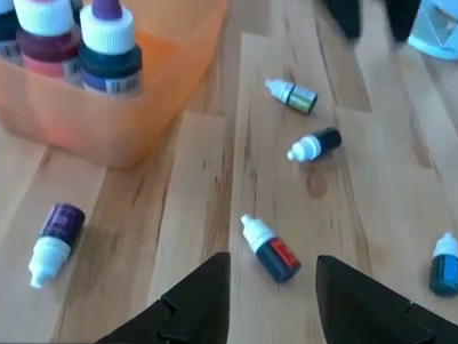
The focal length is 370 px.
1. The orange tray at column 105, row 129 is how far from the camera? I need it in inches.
8.8
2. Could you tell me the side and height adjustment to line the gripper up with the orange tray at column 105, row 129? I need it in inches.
left 3.8, up 0.9
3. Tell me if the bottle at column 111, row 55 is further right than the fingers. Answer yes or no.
no
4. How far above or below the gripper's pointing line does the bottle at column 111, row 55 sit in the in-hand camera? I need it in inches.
up 2.6
